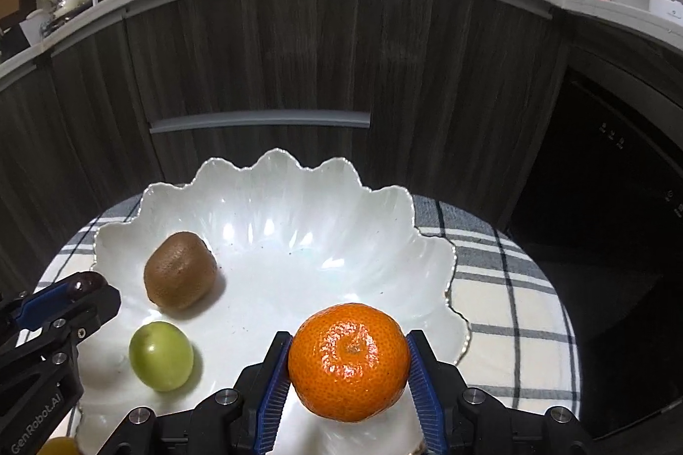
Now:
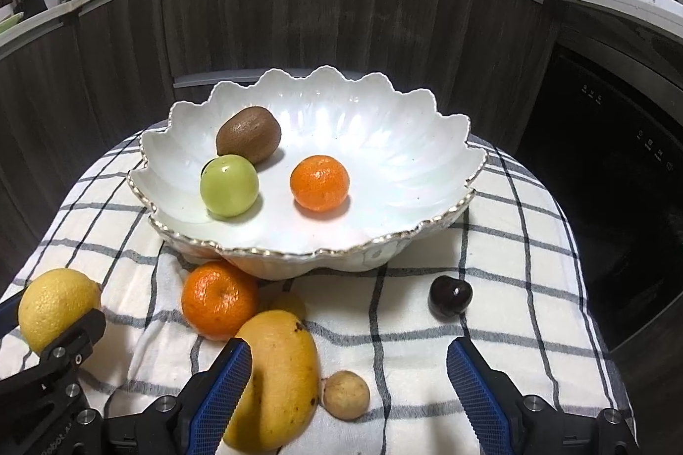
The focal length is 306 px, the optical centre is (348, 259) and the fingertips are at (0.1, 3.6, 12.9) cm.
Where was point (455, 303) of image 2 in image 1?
out of view
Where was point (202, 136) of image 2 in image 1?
[134, 268]
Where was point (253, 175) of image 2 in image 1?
[184, 344]
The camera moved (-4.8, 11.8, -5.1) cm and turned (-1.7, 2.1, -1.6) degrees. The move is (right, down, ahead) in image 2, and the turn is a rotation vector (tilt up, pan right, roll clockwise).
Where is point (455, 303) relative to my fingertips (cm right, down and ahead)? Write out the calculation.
In image 1: out of view, so can't triangulate
Depth ≈ 18.4 cm
Right of the camera ≈ 6.8 cm
Down from the camera ≈ 2.8 cm
Offset = (right, down, depth) - fingertips = (6.8, 2.8, 18.4) - (0.1, 3.6, 12.9) = (6.7, -0.8, 5.5) cm
If I closed now, would that point be between the fingertips? no
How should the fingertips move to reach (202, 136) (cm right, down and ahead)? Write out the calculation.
In image 1: (134, 268)
Lens distortion: too large to triangulate
Depth ≈ 26.7 cm
Right of the camera ≈ -14.8 cm
Down from the camera ≈ -12.4 cm
Offset = (right, down, depth) - fingertips = (-14.8, -12.4, 26.7) - (0.1, 3.6, 12.9) = (-14.9, -16.0, 13.8) cm
If I closed now, would that point be between the fingertips? no
